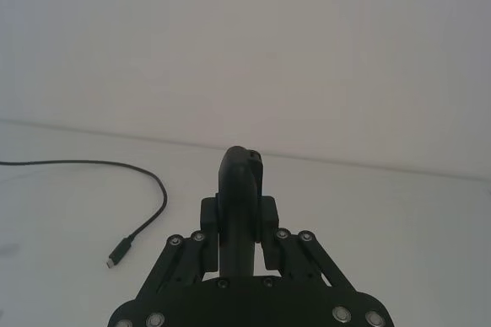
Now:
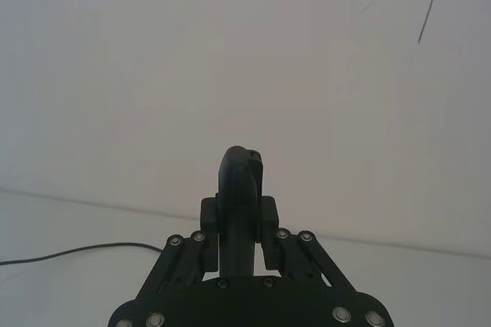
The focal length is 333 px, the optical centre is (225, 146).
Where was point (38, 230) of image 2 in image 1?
[12, 150]
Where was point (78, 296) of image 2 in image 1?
[59, 207]
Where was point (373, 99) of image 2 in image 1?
[375, 9]
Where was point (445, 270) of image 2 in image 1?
[431, 187]
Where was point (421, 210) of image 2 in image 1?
[412, 131]
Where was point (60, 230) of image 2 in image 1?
[36, 150]
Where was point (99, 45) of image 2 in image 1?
out of view
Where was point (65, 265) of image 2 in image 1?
[44, 180]
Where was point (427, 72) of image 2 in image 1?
out of view
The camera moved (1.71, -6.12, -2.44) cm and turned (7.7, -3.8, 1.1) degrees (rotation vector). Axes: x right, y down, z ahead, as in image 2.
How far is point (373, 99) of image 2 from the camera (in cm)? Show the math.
Match in image 1: (375, 9)
Lens distortion: small
With the camera's turn undone = (375, 9) rotated by (-7.7, 3.8, -1.1) degrees = (393, 52)
Disparity in y = 52 − 99 = -47 px
Pixels from centre = 52 − 146 = -94 px
Depth = (focal length × move down − pixels from centre × move ahead) ÷ disparity = (333 × (-6.12) − (-94) × (-2.44)) ÷ (-47) = (-2037.96 − 229.36) ÷ (-47) = -2267.32 ÷ (-47) = 48.2 cm
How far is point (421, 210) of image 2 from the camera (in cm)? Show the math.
Match in image 1: (412, 131)
Lens distortion: small
With the camera's turn undone = (412, 131) rotated by (-7.7, 3.8, -1.1) degrees = (443, 172)
Disparity in y = 172 − 210 = -38 px
Pixels from centre = 172 − 146 = 26 px
Depth = (focal length × move down − pixels from centre × move ahead) ÷ disparity = (333 × (-6.12) − 26 × (-2.44)) ÷ (-38) = (-2037.96 − (-63.44)) ÷ (-38) = -1974.52 ÷ (-38) = 52.0 cm
